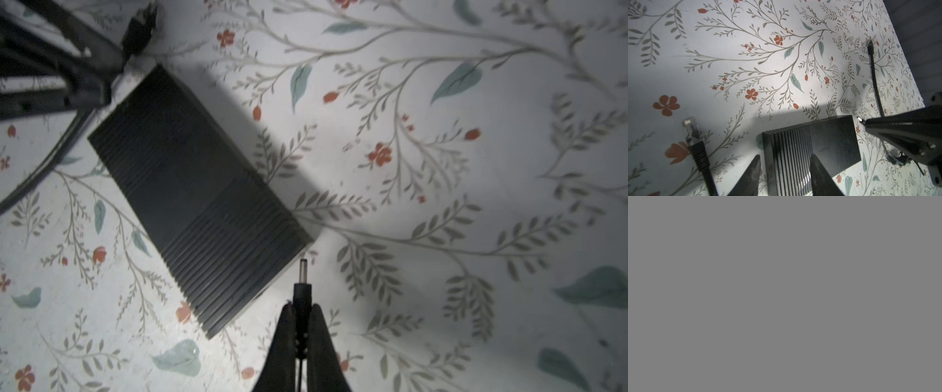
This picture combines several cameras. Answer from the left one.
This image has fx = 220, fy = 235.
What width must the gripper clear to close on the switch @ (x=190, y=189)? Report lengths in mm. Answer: 66 mm
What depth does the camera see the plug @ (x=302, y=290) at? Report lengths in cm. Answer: 8.9 cm
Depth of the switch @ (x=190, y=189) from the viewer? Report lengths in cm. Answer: 12.2 cm
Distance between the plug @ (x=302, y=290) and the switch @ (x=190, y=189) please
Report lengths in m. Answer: 0.080 m
